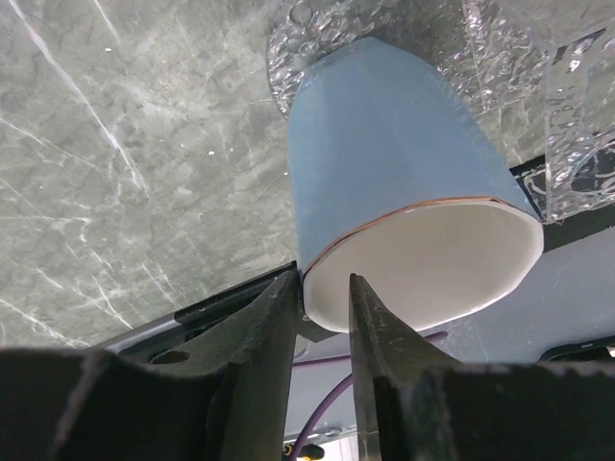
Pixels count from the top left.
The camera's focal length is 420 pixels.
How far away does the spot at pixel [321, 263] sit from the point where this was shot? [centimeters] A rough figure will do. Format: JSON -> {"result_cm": 12}
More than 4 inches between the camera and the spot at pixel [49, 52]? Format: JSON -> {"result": true}
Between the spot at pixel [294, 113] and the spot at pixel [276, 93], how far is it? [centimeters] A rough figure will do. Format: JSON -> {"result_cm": 3}
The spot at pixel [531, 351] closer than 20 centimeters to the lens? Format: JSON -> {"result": false}
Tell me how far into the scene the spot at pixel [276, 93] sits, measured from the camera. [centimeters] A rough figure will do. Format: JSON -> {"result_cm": 21}
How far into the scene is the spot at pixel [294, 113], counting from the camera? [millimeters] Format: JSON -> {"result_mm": 184}
